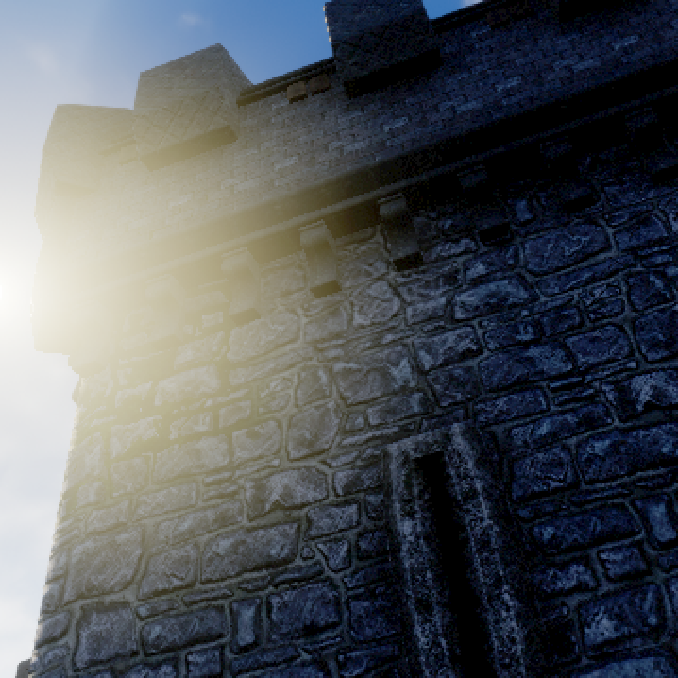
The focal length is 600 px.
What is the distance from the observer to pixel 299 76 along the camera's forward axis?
870cm

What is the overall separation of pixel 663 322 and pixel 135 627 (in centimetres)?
551

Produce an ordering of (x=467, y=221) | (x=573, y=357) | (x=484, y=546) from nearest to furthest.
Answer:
(x=484, y=546) → (x=573, y=357) → (x=467, y=221)

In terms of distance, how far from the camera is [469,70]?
755cm

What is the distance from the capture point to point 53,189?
354 inches

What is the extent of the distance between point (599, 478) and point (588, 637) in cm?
118

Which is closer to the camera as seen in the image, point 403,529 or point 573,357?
point 403,529

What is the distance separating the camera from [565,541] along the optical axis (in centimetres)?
472

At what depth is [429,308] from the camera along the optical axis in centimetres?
640

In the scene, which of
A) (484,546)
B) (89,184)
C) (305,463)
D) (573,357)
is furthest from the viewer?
(89,184)

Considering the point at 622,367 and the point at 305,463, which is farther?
the point at 305,463

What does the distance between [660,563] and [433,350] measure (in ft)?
9.05

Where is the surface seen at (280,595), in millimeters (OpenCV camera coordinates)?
(-456, 2166, 5435)

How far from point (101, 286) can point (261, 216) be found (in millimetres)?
2177

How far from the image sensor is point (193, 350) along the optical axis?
24.1 ft

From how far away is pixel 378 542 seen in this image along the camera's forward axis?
5.33 meters

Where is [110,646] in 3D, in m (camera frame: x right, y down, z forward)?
(-1.93, 2.65, 5.81)

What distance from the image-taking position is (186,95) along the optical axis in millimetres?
8609

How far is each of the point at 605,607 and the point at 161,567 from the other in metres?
3.93

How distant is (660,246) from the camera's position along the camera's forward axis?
5716 mm

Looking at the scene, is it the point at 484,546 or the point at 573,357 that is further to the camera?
the point at 573,357

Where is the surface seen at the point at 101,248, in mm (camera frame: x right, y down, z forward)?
(-3000, -1203, 8250)

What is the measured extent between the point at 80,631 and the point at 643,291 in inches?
239
